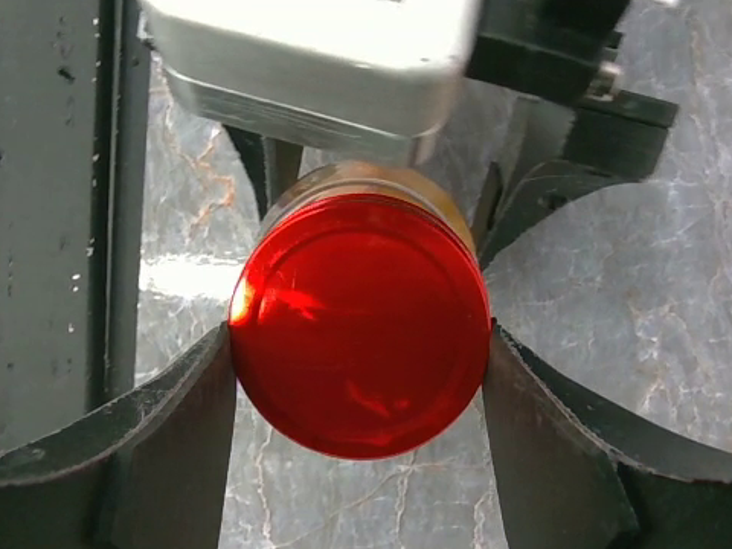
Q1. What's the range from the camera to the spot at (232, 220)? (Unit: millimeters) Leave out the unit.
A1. 280

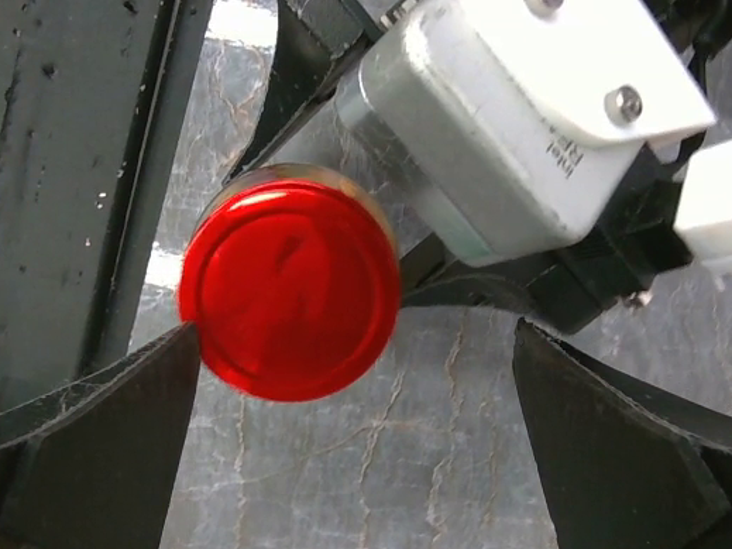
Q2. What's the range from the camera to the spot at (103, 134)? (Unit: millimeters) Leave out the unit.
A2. 275

